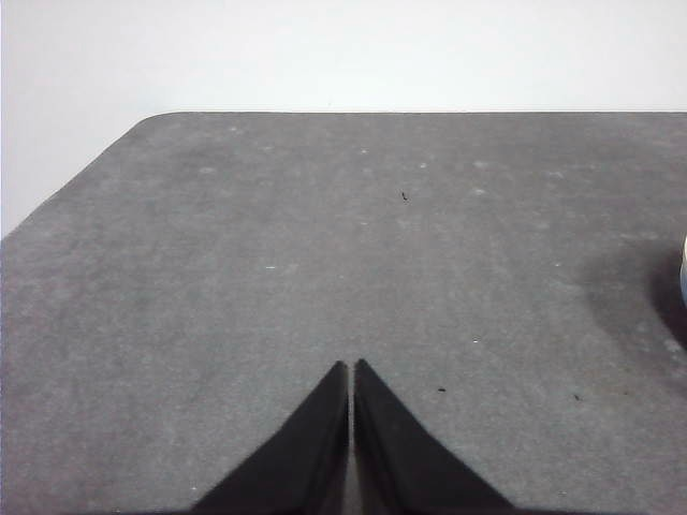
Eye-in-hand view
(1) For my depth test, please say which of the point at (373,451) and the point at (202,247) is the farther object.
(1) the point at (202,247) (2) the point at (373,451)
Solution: (1)
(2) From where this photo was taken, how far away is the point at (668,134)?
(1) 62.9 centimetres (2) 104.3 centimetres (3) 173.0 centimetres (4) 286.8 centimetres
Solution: (1)
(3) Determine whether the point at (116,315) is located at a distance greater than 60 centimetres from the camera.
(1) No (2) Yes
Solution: (1)
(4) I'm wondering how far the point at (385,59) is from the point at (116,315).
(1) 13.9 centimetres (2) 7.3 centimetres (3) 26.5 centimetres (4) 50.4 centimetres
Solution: (4)
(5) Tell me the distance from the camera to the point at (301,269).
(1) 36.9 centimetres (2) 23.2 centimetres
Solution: (1)
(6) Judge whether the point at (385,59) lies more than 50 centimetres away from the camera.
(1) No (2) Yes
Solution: (2)
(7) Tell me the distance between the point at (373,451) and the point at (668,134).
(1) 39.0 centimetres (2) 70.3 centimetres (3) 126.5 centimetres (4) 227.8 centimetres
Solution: (2)
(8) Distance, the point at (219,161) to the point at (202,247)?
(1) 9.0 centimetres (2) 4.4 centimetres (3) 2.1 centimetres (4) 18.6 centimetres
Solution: (4)
